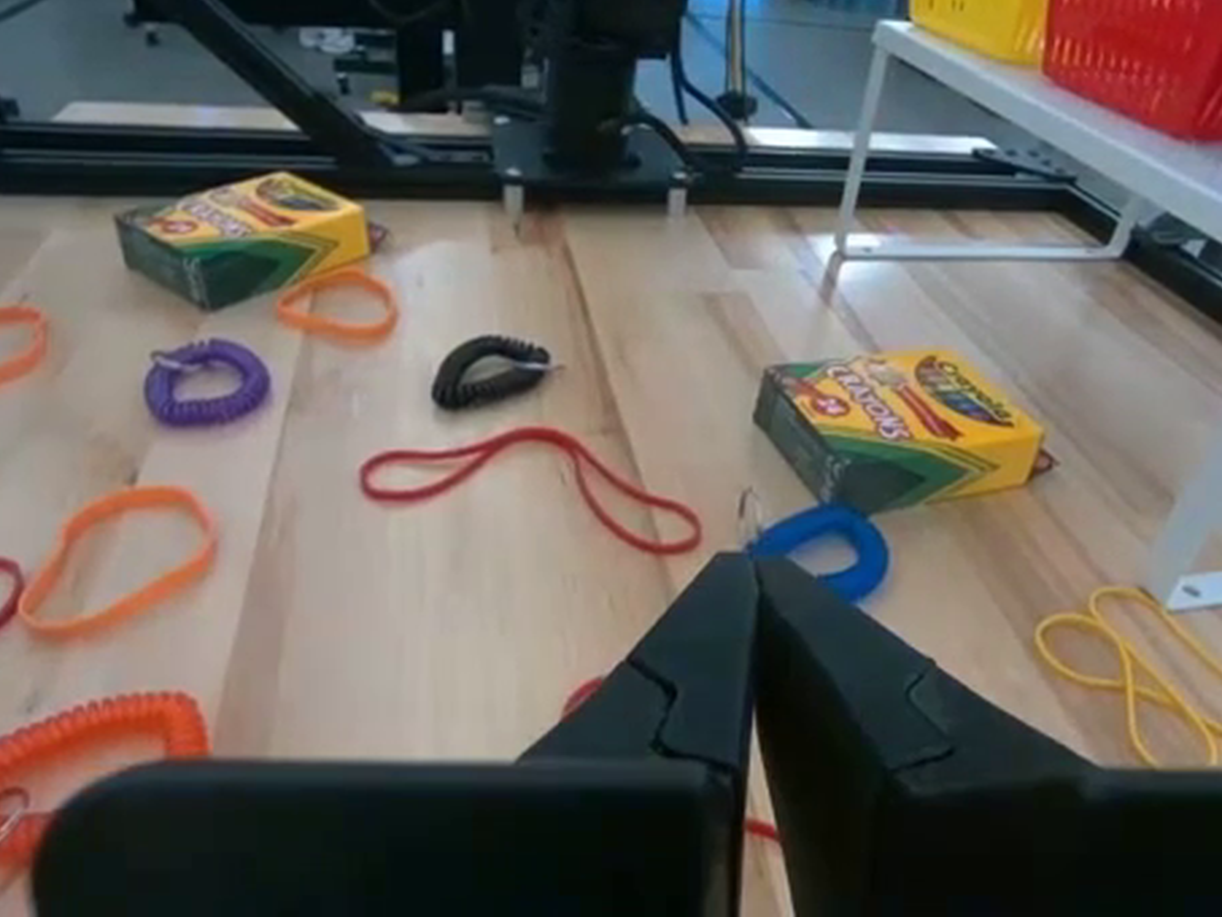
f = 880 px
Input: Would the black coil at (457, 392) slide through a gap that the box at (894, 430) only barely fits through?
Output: Yes.
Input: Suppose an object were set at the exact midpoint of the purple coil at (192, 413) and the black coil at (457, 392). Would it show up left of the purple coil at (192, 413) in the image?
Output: No.
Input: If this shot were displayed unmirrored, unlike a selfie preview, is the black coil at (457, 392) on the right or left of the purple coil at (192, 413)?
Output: Right.
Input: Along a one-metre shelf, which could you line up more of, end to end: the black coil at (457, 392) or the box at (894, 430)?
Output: The black coil.
